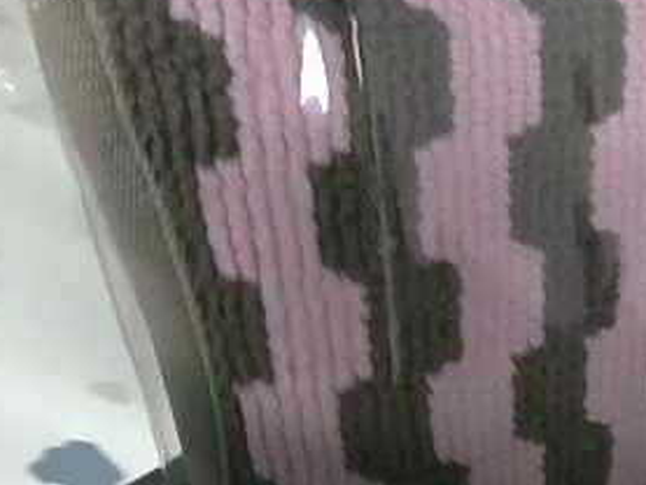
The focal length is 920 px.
camera-to-surface at column 110, row 120 distance: 9.6 cm
the surface at column 278, row 3 to the surface at column 598, row 381 dist: 5.8 cm
sensor-to-surface at column 598, row 381 distance: 11.1 cm
measured distance the surface at column 110, row 120 to the surface at column 593, row 255: 5.4 cm
camera range to the surface at column 523, row 257: 10.4 cm
real distance the surface at column 169, row 343 to the surface at column 218, row 467: 1.6 cm
the surface at column 169, row 343 observed depth: 10.4 cm
range to the surface at column 593, row 255: 10.6 cm
